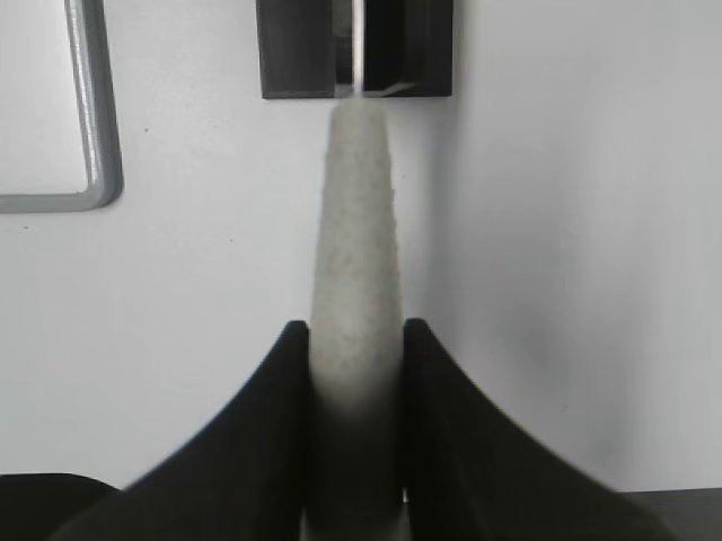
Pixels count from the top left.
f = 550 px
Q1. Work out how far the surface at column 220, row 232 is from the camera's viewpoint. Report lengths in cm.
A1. 24.3 centimeters

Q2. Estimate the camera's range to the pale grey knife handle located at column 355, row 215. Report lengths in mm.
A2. 108 millimeters

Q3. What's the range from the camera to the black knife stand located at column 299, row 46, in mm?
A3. 222 millimeters

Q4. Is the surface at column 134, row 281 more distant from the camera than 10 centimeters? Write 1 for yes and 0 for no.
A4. 1

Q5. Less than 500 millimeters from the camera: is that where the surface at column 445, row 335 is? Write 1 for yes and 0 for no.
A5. 1

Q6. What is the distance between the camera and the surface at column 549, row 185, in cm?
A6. 24.4 centimeters

